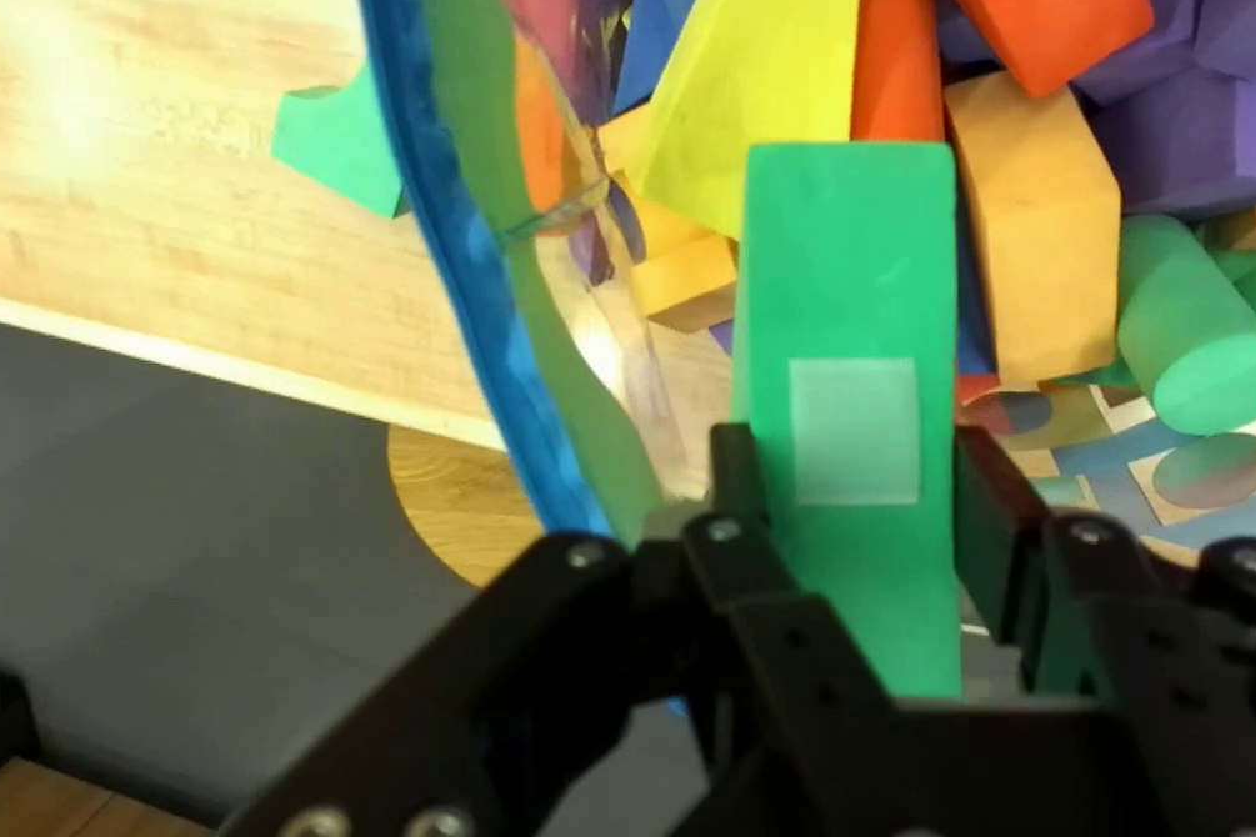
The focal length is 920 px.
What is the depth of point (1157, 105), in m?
0.287
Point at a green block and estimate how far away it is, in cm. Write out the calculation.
Location: (846, 251)
Opposite edges: (749, 421), (952, 419)
Size in pixels = √((952 − 749)² + (421 − 419)²) = 203 px
True size ≈ 3.5 cm
Distance from the camera = focal length × true size ÷ size in pixels = 920 × 3.5 ÷ 203 = 15.9 cm
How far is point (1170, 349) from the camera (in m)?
0.262
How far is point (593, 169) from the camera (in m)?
0.290
